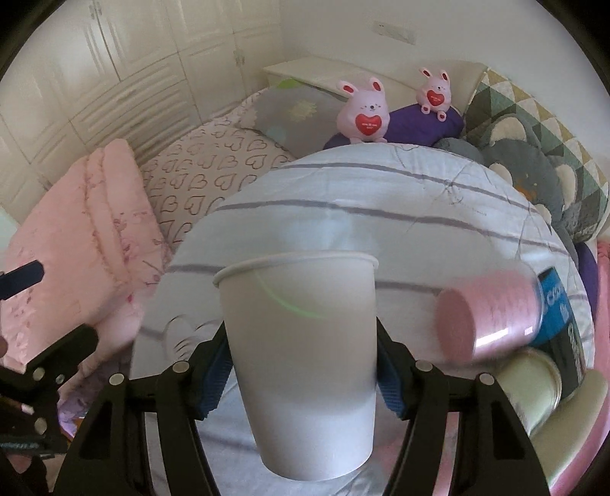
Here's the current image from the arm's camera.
What depth would a depth sensor at the camera report for the spot at (193, 184)?
a: 169 centimeters
b: 84 centimeters
c: 340 centimeters
Answer: b
Next, the distance between the spot at (232, 301) and the spot at (433, 340).
a: 7 centimeters
b: 69 centimeters
c: 31 centimeters
d: 14 centimeters
Answer: d
Depth reading at the spot at (232, 301)?
a: 4 centimeters
b: 8 centimeters
Answer: b
Distance, the spot at (278, 404) to the spot at (453, 291)?
a: 22 centimeters
b: 12 centimeters
Answer: b
The spot at (433, 340) is how far from the camera?
a: 32 centimeters
b: 15 centimeters
Answer: b
Which one is more distant from the lens: the spot at (138, 136) or the spot at (153, 235)?
a: the spot at (153, 235)
b: the spot at (138, 136)
Answer: b
